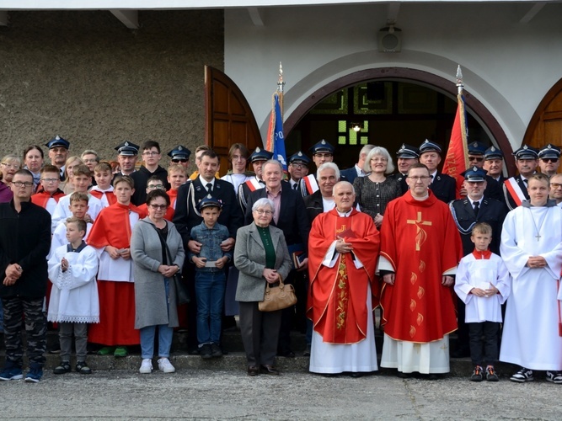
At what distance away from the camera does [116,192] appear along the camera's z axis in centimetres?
792

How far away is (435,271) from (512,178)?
1560 millimetres

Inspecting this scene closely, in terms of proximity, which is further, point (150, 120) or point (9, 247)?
point (150, 120)

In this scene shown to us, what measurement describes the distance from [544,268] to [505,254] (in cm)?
37

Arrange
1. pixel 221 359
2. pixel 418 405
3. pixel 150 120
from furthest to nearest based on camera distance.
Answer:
pixel 150 120
pixel 221 359
pixel 418 405

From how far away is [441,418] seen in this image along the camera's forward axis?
6014 millimetres

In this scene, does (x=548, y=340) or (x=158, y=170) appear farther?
(x=158, y=170)

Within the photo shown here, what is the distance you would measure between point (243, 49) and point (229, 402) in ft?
22.0

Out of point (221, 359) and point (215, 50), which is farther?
point (215, 50)

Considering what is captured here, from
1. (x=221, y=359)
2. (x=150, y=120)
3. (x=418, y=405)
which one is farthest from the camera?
(x=150, y=120)

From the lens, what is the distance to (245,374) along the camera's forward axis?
7564 mm

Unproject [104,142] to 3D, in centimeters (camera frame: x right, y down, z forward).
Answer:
(-265, -102, 1189)

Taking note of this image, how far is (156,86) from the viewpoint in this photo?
1188 centimetres

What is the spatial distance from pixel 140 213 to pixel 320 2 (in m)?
4.32

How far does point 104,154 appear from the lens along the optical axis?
11.9 metres

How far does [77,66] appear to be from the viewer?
11.9m

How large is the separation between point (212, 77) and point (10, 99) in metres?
3.29

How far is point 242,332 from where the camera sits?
752 cm

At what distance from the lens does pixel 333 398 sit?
6.62 metres

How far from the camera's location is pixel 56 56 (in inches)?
469

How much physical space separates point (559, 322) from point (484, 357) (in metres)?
0.75

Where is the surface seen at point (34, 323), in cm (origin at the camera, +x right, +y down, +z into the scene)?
(-222, 102, 717)

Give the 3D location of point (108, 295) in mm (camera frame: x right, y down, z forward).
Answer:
(-1698, 833, 7811)
